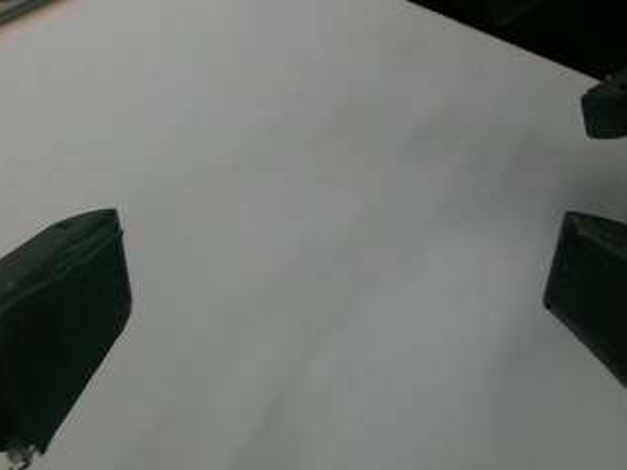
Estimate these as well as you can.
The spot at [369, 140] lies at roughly 289 millimetres from the camera.
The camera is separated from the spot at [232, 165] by 269 millimetres.
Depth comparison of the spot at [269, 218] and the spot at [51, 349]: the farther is the spot at [269, 218].
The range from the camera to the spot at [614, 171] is 285 millimetres.
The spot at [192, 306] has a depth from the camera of 216 millimetres.
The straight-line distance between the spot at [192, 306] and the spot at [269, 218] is 67 millimetres.
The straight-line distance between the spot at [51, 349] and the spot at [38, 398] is 7 millimetres.
